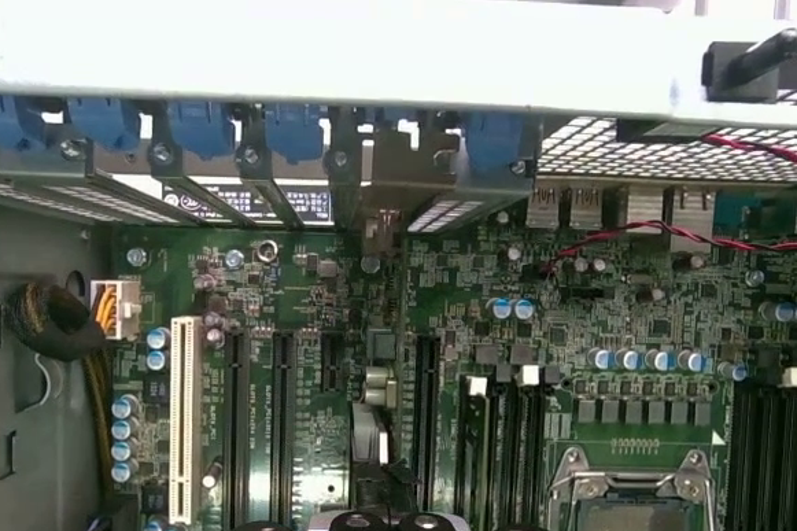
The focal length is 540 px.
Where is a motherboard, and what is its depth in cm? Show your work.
Position in the image: (552, 379)
Opposite edges: (115, 363), (734, 399)
Apparent size = sqrt((734 - 115)^2 + (399 - 363)^2) = 620 px
Actual size: about 27.4 cm
Distance = focal length * actual size / apparent size = 540 * 27.4 / 620 = 23.9 cm
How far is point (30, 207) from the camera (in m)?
0.17
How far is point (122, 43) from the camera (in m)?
0.08
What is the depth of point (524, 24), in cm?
8.2
